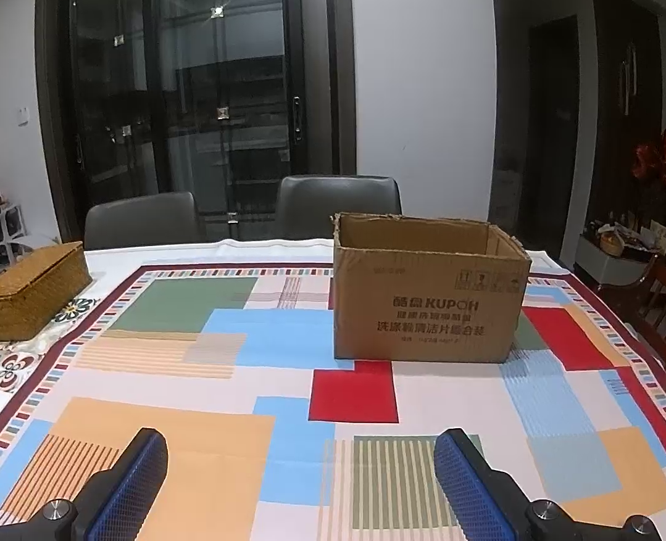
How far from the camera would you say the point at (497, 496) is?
2.8 inches
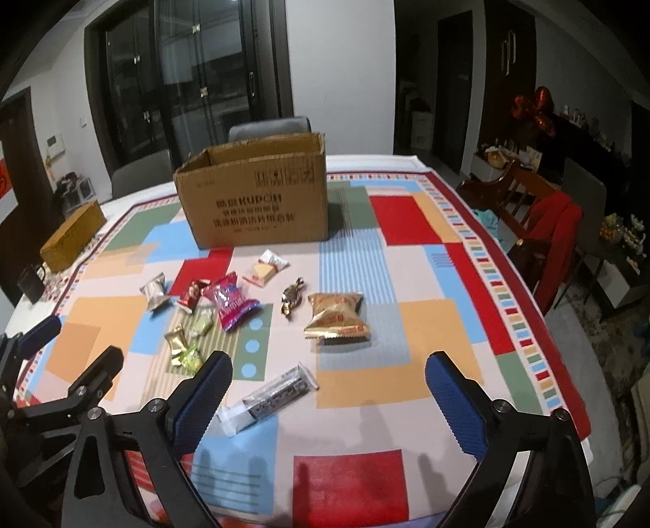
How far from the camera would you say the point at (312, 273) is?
13.9 inches
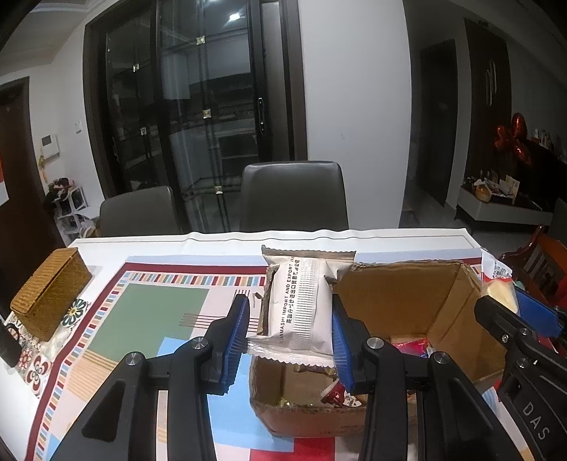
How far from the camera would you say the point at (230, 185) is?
57.5 inches
